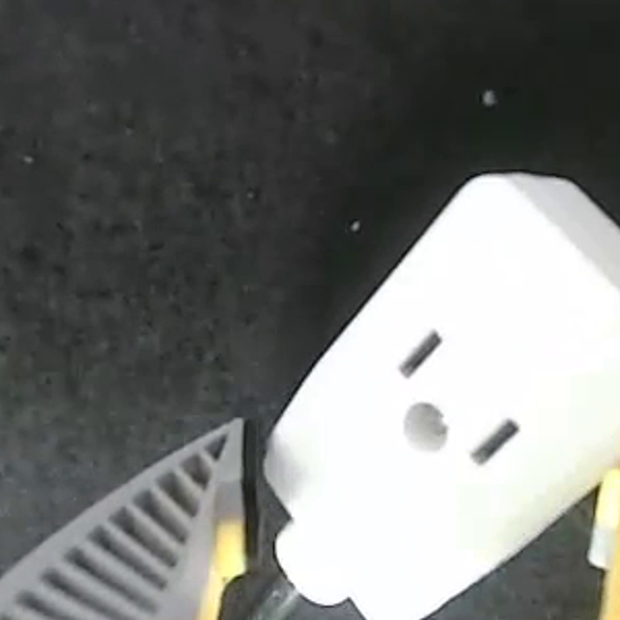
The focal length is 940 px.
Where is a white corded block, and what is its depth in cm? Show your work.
Position in the image: (528, 348)
Edge pixels: (362, 311), (562, 512)
Size in the image = sqrt((562 - 362)^2 + (512 - 311)^2) = 284 px
True size: about 3.1 cm
Depth = focal length * true size / size in the image = 940 * 3.1 / 284 = 10.3 cm
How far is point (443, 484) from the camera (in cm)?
10.7
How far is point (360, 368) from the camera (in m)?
0.111
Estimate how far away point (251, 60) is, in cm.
11.7
